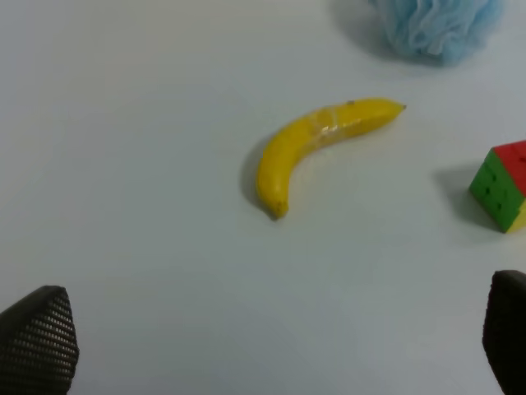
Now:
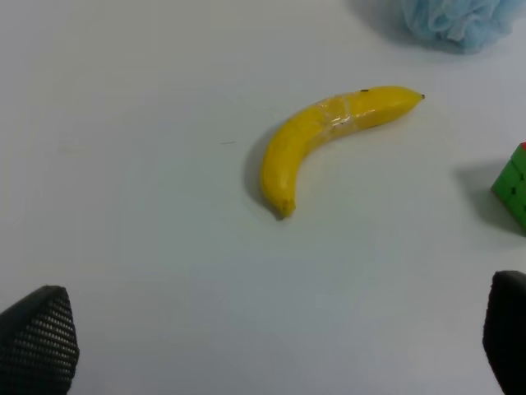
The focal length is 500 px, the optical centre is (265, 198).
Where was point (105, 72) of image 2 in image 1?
[111, 87]
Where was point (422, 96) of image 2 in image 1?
[404, 107]
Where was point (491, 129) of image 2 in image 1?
[468, 136]
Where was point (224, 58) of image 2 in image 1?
[221, 73]
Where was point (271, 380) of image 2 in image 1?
[268, 364]
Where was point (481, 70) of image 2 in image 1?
[458, 82]
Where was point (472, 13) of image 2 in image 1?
[449, 30]
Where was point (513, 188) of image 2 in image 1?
[487, 188]
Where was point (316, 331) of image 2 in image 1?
[309, 320]
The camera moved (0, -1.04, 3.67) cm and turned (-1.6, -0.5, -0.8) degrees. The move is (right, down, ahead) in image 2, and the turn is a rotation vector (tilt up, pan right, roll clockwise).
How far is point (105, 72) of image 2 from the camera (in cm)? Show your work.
In image 1: (111, 87)
Lens distortion: small
With the camera's turn undone = (111, 87) rotated by (1.6, 0.5, 0.8) degrees = (116, 70)
Parallax in x = 116 - 105 = 11 px
Pixels from centre = 116 - 265 = -149 px
Depth = (focal length * move right - pixels from centre * move ahead) / parallax = (500 * 0 - (-149) * 3.67) / 11 = (0 - (-546.83)) / 11 = 546.83 / 11 = 49.7 cm
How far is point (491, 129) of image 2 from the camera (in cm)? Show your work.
In image 1: (468, 136)
Lens distortion: small
With the camera's turn undone = (468, 136) rotated by (1.6, 0.5, 0.8) degrees = (475, 124)
Parallax in x = 475 - 491 = -16 px
Pixels from centre = 475 - 265 = 210 px
Depth = (focal length * move right - pixels from centre * move ahead) / parallax = (500 * 0 - 210 * 3.67) / (-16) = (0 - 770.7) / (-16) = -770.7 / (-16) = 48.2 cm
